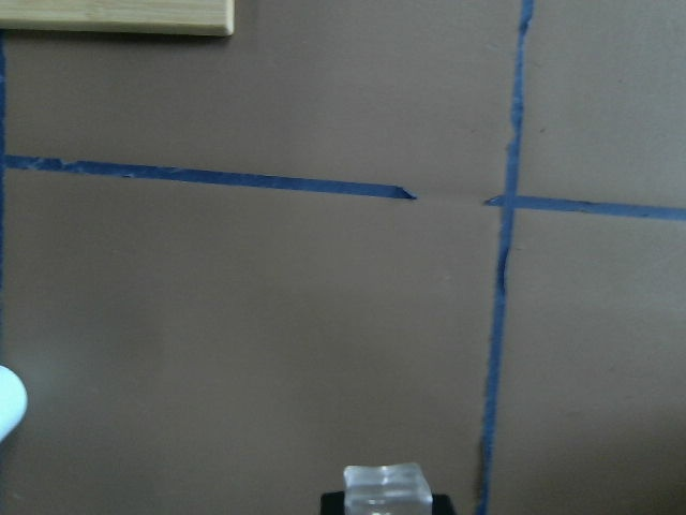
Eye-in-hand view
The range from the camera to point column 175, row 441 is 36.6 cm.
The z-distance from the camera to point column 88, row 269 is 35.5 cm.
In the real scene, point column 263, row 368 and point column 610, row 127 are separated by 31.3 cm, point to point.
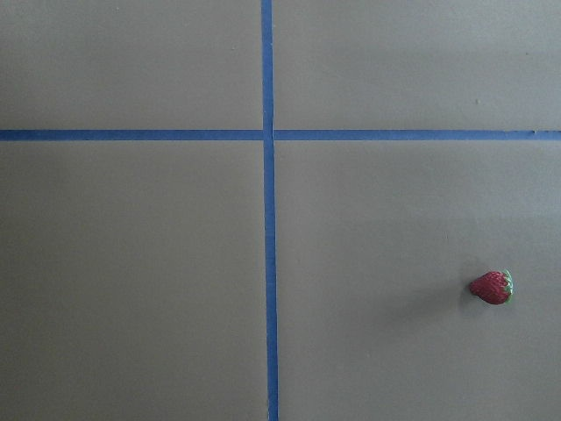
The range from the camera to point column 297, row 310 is 38.8 cm.
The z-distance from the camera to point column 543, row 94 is 40.8 cm.
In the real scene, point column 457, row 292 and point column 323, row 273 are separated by 13.6 cm, point to point.
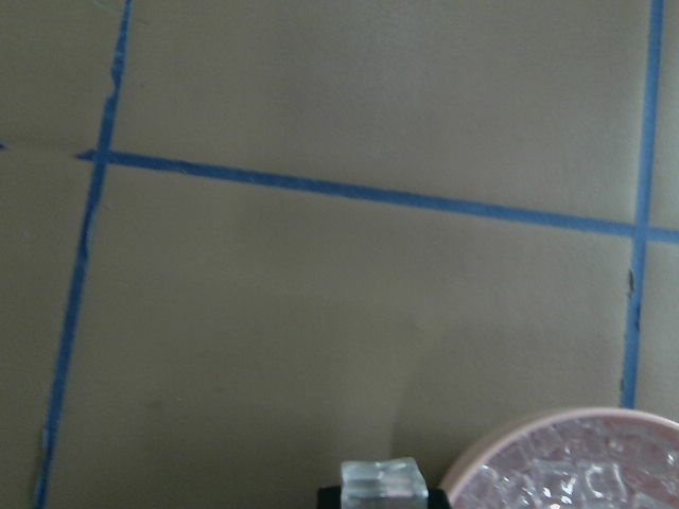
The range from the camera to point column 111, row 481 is 34.7 cm.
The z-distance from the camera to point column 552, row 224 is 36.1 cm.
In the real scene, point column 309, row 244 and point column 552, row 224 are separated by 18.0 cm, point to point.
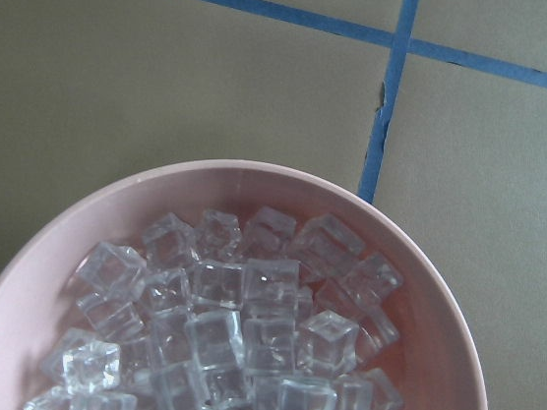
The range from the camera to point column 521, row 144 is 29.0 cm.
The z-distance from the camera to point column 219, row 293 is 21.6 cm.
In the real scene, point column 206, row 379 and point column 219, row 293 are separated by 3.8 cm, point to point.
